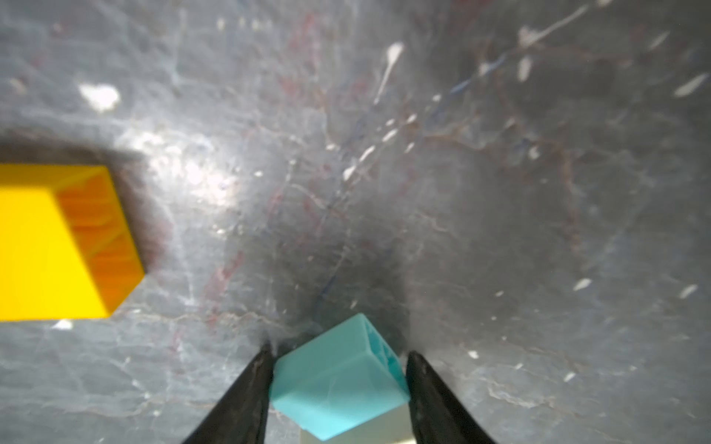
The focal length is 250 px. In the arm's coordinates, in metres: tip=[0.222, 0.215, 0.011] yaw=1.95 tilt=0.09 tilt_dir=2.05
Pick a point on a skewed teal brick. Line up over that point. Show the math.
Skewed teal brick: pixel (330, 387)
Going straight down, the gripper lands at: (343, 364)
Offset right in the picture ≈ -0.005 m
Offset up in the picture ≈ 0.004 m
Picture right, in the arm's axes = (cos(yaw), sin(yaw)) = (cos(1.95), sin(1.95)) = (-0.370, 0.929)
Picture up, in the arm's axes = (-sin(yaw), cos(yaw)) = (-0.929, -0.370)
Move = offset right * picture right + offset up * picture up = -0.005 * (-0.370, 0.929) + 0.004 * (-0.929, -0.370) = (-0.002, -0.006) m
Goal = tip + move = (0.222, 0.215) + (-0.002, -0.006) = (0.220, 0.209) m
Length of the move = sqrt((-0.002)^2 + (-0.006)^2) = 0.006 m
Already lined up (within 0.02 m)? 0.006 < 0.02, so yes
